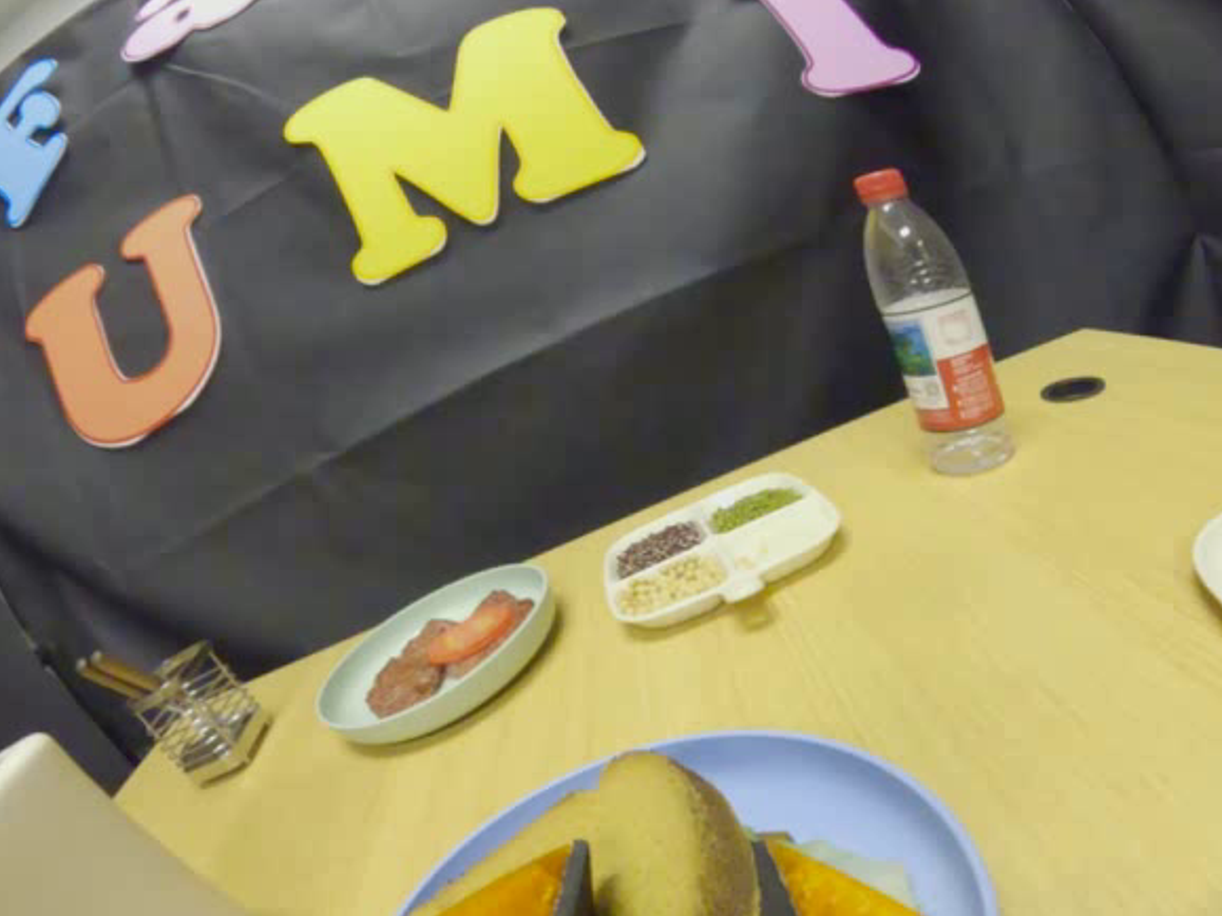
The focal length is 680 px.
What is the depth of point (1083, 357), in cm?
65.4
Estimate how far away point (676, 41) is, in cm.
58.5
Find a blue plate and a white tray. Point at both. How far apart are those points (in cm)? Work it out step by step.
Blue plate: at (822, 792), depth ≈ 20.6 cm
White tray: at (765, 549), depth ≈ 43.8 cm
Difference in the image plane ≈ 9.1 cm
Depth difference = 43.8 - 20.6 = 23.2 cm
Straight-line distance = √(difference in the image plane² + depth difference²) = √(9.1² + 23.2²) = 24.9 cm
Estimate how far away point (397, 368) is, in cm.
67.8
